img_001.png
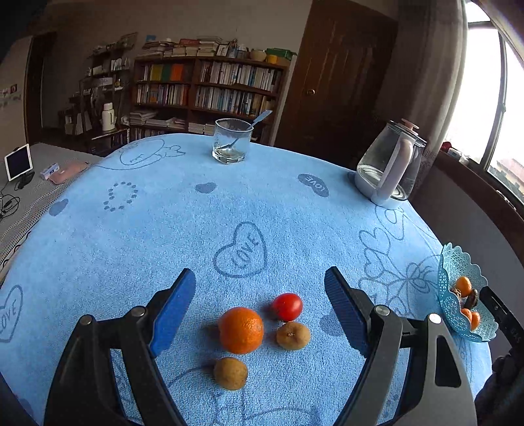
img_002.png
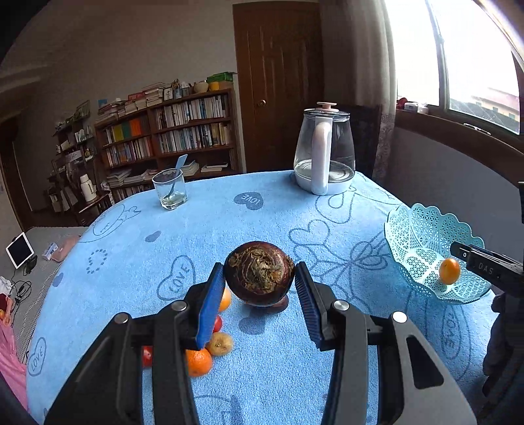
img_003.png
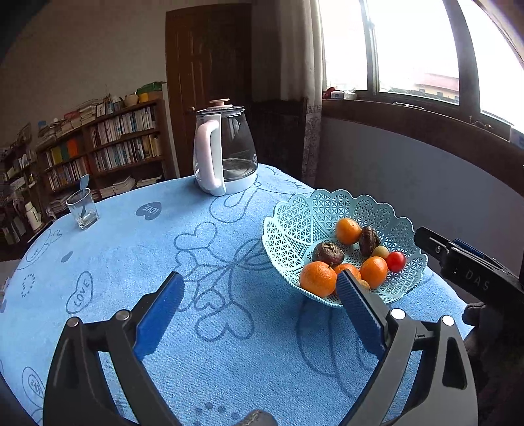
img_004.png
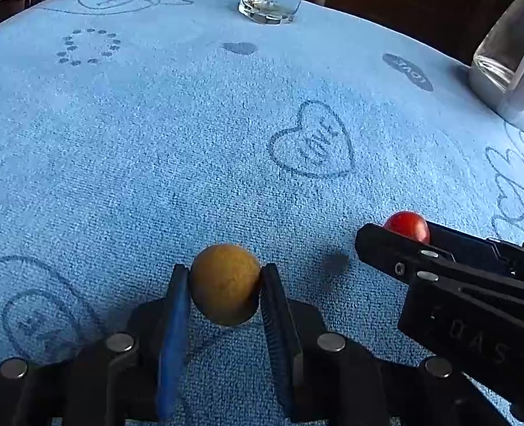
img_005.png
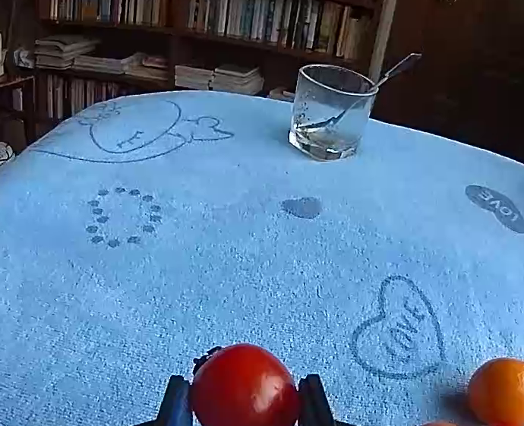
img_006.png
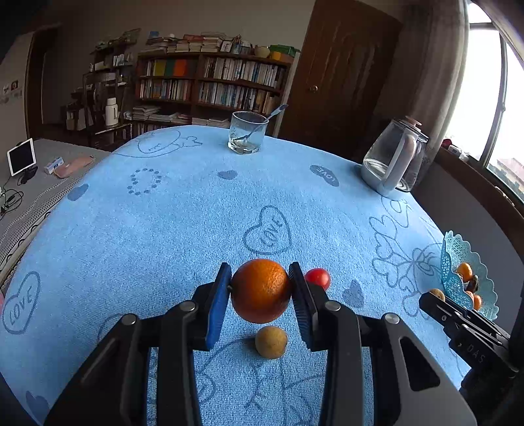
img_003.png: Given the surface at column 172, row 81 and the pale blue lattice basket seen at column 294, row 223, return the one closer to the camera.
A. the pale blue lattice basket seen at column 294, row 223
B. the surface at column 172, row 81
A.

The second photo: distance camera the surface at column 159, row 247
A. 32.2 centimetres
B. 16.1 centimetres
A.

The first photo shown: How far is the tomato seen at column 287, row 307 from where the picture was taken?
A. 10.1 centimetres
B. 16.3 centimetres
B.

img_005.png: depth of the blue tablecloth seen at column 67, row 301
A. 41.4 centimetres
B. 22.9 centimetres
B.

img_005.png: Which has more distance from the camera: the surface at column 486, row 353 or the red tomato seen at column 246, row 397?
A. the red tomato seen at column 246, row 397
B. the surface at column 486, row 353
B.

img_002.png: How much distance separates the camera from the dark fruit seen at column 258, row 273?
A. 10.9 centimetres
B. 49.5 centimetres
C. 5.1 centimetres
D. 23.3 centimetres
A.

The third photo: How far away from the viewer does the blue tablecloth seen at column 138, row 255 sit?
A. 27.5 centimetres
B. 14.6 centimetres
A.

